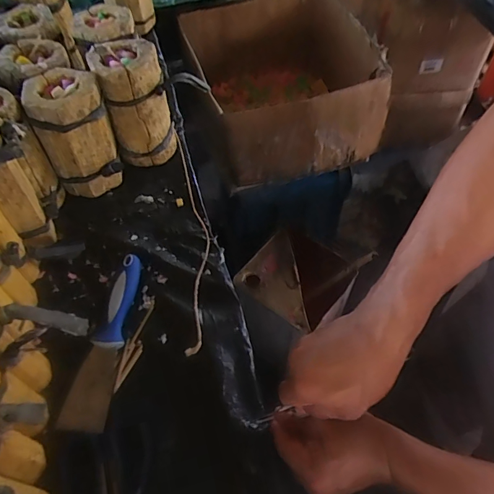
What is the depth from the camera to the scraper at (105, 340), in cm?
47.3
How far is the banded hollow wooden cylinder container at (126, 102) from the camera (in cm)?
61.1
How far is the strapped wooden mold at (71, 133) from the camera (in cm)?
57.5
